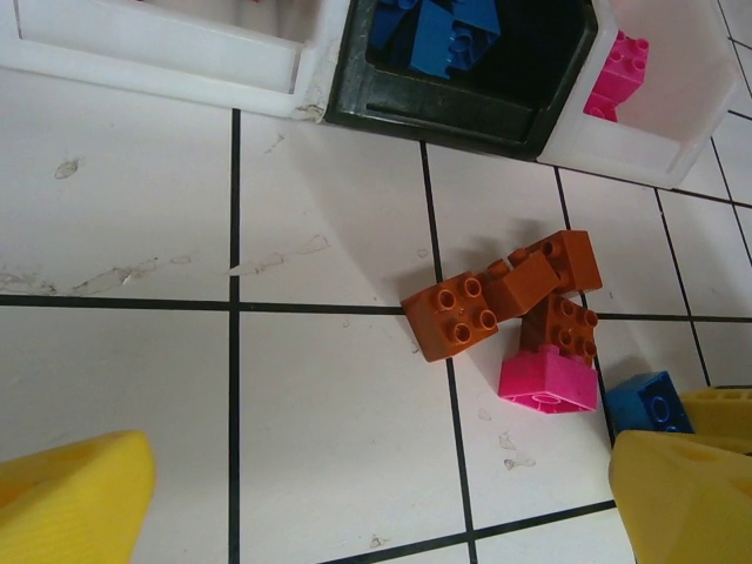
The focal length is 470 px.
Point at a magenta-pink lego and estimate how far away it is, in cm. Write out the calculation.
Location: (549, 382)
Edges: (501, 379), (596, 379)
Size in the image = 596 - 501 = 95 px
True size: about 4.3 cm
Depth = focal length * true size / size in the image = 470 * 4.3 / 95 = 21.3 cm
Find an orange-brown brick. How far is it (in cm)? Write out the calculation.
Location: (450, 317)
Edges: (415, 333), (484, 302)
Size in the image = sqrt((484 - 415)^2 + (333 - 302)^2) = 76 px
True size: about 3.5 cm
Depth = focal length * true size / size in the image = 470 * 3.5 / 76 = 21.6 cm
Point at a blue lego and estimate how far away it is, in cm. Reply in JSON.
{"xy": [643, 404], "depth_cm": 24.4}
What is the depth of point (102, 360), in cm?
16.2
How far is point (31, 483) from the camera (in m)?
0.069
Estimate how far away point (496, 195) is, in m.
0.268
